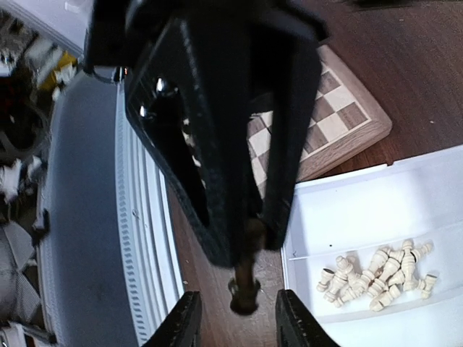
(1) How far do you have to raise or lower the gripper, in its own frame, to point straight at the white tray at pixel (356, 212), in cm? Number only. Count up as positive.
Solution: -6.5
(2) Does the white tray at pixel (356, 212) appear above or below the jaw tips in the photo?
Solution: above
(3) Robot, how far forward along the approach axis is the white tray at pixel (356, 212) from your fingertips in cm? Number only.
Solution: 16.2
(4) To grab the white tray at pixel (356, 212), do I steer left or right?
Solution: right
